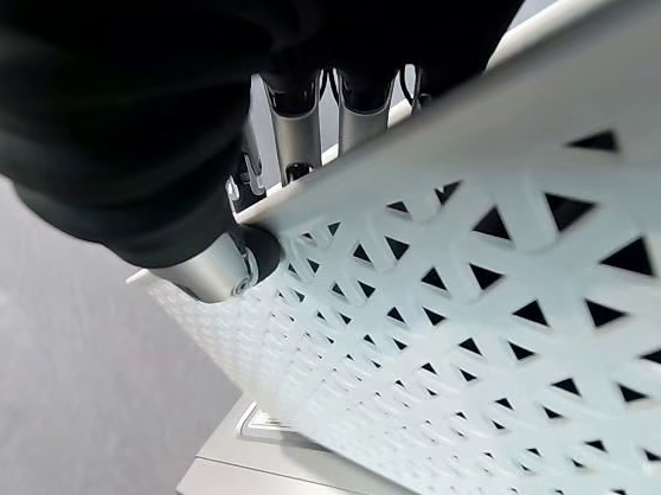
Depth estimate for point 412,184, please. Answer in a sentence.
From the lens, point 412,184 is about 0.079 m away.

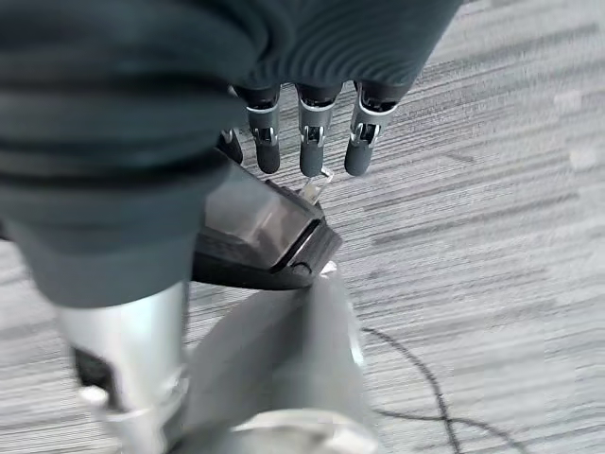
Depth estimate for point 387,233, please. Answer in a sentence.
From the lens, point 387,233 is about 0.532 m away.

